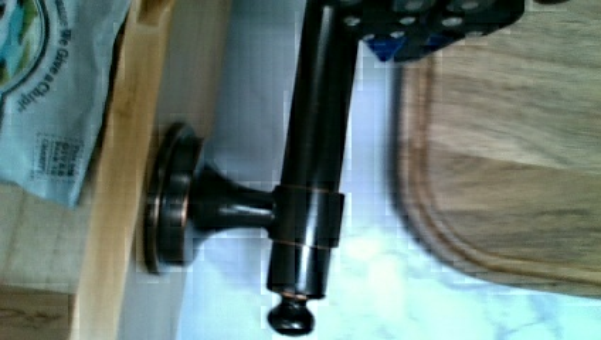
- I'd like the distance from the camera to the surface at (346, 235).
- Roughly 9.4 inches
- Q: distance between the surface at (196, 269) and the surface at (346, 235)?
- Roughly 3.2 inches
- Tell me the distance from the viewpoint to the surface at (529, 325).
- Roughly 9.3 inches
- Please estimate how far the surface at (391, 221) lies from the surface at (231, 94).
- Roughly 4.5 inches
